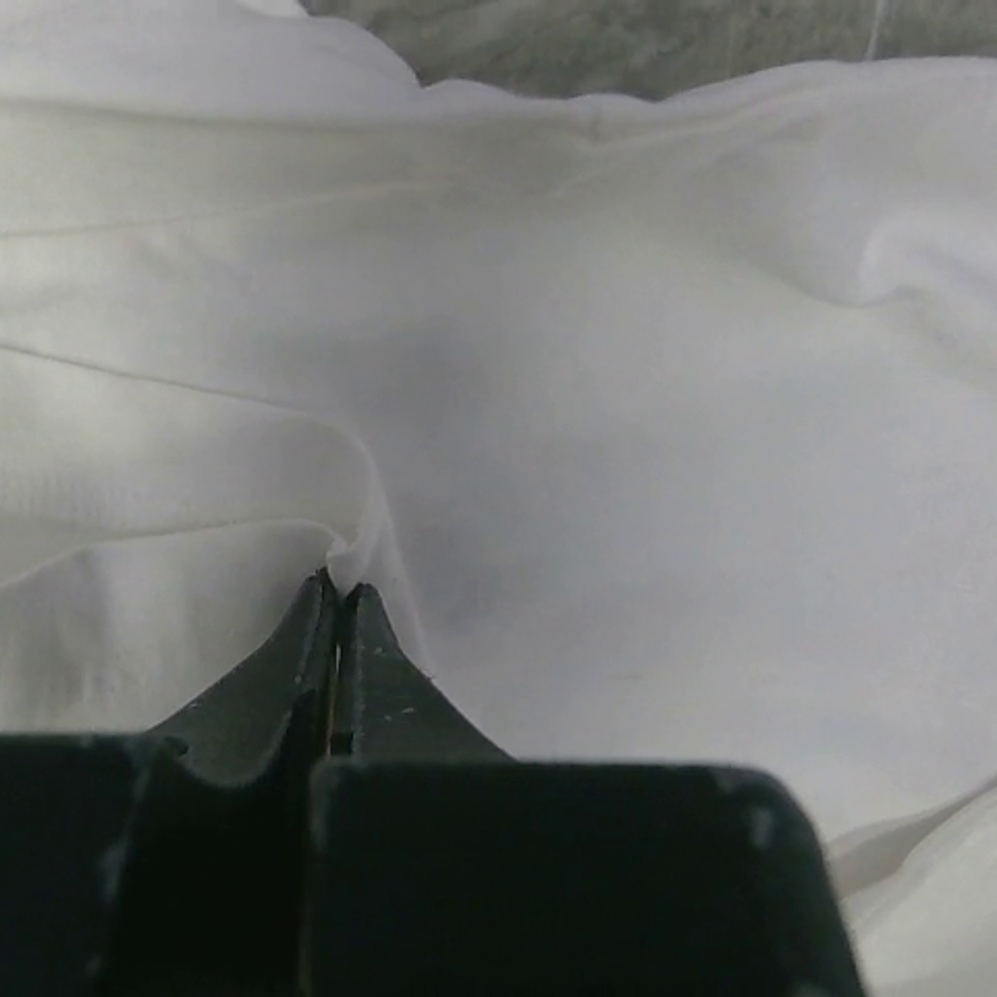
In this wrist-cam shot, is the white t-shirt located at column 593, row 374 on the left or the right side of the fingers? right
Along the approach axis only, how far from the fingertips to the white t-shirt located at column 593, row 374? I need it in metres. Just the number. 0.040
